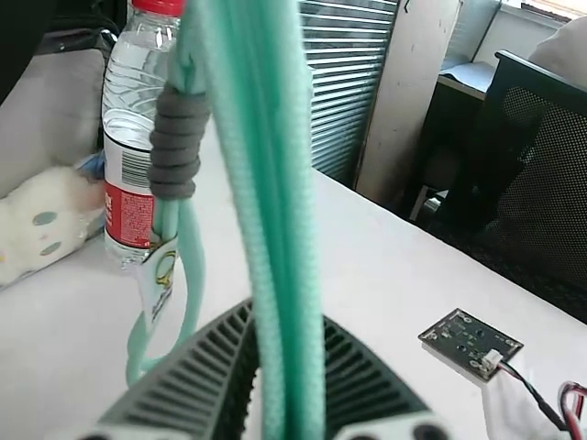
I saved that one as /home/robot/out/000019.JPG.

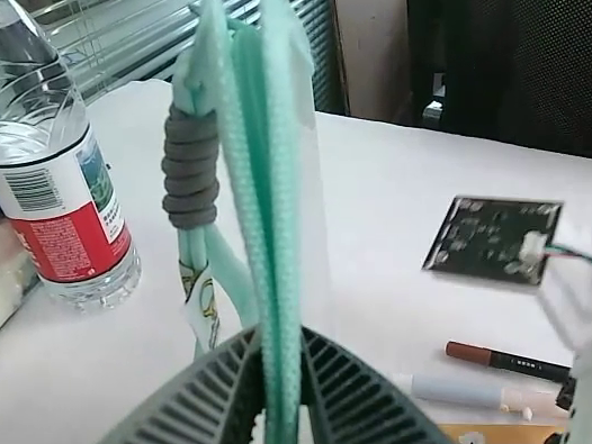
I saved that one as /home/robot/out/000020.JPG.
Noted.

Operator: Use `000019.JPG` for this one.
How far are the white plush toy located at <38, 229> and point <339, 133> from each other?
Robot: roughly 32.7 in
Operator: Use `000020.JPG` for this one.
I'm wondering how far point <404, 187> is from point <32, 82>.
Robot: Roughly 11.4 in in a straight line.
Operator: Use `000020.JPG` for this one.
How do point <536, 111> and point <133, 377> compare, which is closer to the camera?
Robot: Point <133, 377> is nearer.
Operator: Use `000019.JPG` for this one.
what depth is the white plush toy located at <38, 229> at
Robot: Around 11.4 in.
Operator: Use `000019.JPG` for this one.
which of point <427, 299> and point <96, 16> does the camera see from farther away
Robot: Looks like point <427, 299>.
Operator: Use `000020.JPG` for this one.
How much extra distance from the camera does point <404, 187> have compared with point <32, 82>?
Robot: Around 7.0 in deeper.
